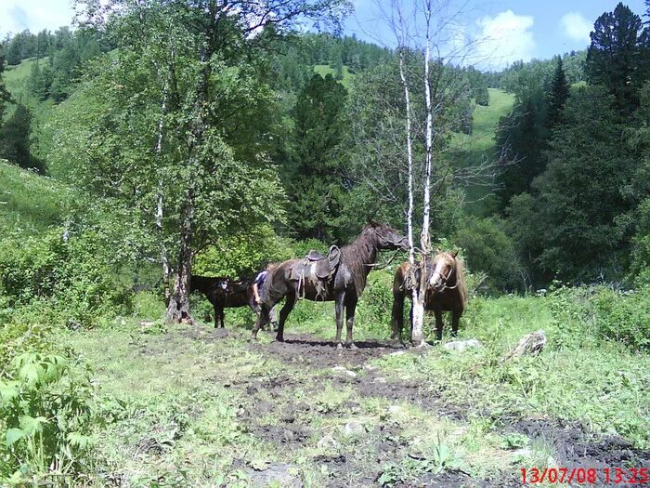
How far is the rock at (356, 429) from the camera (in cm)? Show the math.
Opposite edges: (343, 429), (365, 428)
True span ≈ 19.6 cm
Apparent span = √((365 - 343)² + (429 - 428)²) = 22 px
Focal length ≈ 560 px
Depth = focal length · true span / apparent span = 560 · 19.6 / 22 = 498.9 cm
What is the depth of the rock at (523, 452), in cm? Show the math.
Opposite edges: (513, 456), (532, 450)
True span ≈ 15.5 cm
Apparent span = √((532 - 513)² + (456 - 450)²) = 20 px
Depth = focal length · true span / apparent span = 560 · 15.5 / 20 = 434.0 cm
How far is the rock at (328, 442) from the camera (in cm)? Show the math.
Opposite edges: (316, 445), (338, 443)
True span ≈ 19.2 cm
Apparent span = √((338 - 316)² + (445 - 443)²) = 22 px
Depth = focal length · true span / apparent span = 560 · 19.2 / 22 = 488.7 cm
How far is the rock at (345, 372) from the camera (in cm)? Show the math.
Opposite edges: (331, 368), (357, 375)
True span ≈ 37.8 cm
Apparent span = √((357 - 331)² + (375 - 368)²) = 27 px
Depth = focal length · true span / apparent span = 560 · 37.8 / 27 = 784.0 cm
